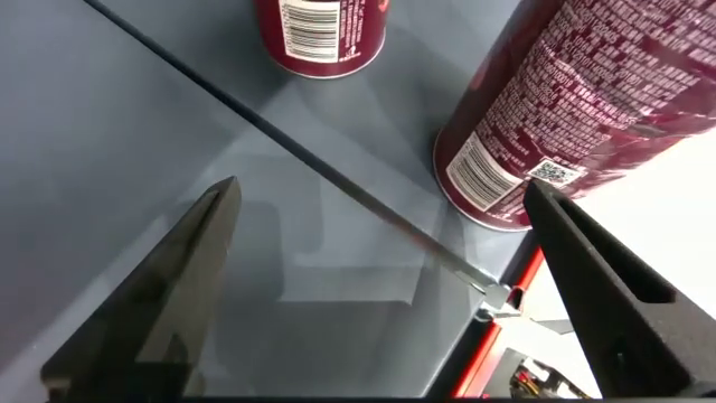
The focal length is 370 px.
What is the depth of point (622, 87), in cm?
8.5
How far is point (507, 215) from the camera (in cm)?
15.3
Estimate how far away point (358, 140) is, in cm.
18.4
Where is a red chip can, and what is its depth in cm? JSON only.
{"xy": [321, 34], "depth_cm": 16.5}
